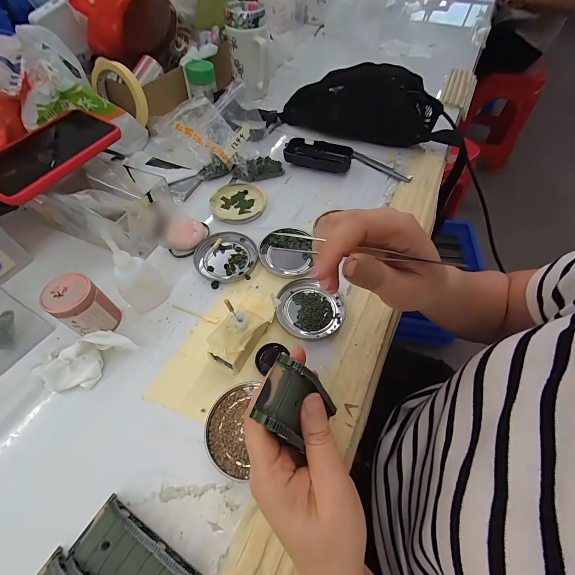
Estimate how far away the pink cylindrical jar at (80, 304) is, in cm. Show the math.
Opposite edges: (49, 282), (116, 328)
Physical size ≈ 8.5 cm
Size in pixels = sqrt((116 - 49)^2 + (328 - 282)^2) = 81 px
Focal length ≈ 290 px
Distance from the camera = focal length * physical size / size in pixels = 290 * 8.5 / 81 = 30.4 cm
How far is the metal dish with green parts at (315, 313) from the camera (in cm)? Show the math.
Opposite edges: (275, 309), (345, 309)
Physical size ≈ 8.1 cm
Size in pixels = 345 - 275 = 70 px
Distance from the camera = focal length * physical size / size in pixels = 290 * 8.1 / 70 = 33.6 cm
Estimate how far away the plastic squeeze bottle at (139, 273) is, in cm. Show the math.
Opposite edges: (101, 233), (166, 299)
Physical size ≈ 9.7 cm
Size in pixels = sqrt((166 - 101)^2 + (299 - 233)^2) = 93 px
Distance from the camera = focal length * physical size / size in pixels = 290 * 9.7 / 93 = 30.2 cm
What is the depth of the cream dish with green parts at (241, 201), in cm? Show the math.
Opposite edges: (209, 203), (266, 203)
Physical size ≈ 8.5 cm
Size in pixels = 266 - 209 = 57 px
Distance from the camera = focal length * physical size / size in pixels = 290 * 8.5 / 57 = 43.2 cm
